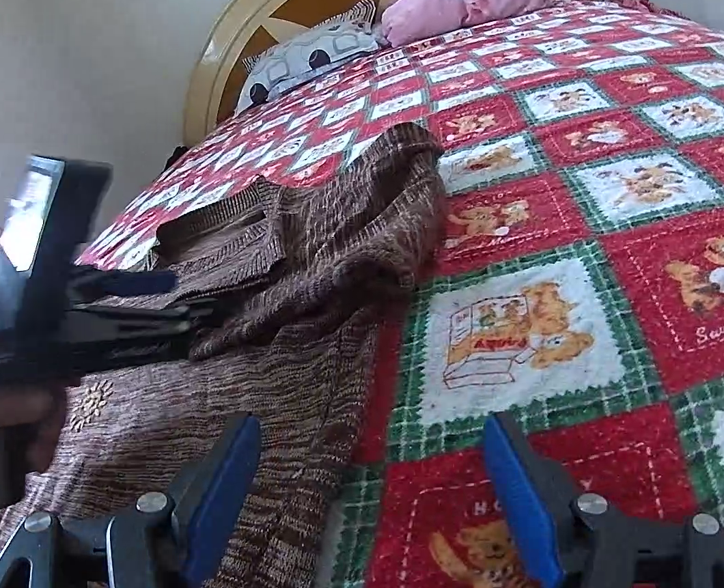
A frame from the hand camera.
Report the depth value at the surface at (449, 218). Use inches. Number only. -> 9.1
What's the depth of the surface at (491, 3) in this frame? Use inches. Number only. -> 38.1
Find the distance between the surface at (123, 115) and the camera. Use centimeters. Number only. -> 185.5
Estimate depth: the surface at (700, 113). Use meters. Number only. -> 0.224
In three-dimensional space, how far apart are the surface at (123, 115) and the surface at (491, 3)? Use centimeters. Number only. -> 188.4
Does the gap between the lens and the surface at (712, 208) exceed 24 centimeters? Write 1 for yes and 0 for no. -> 0
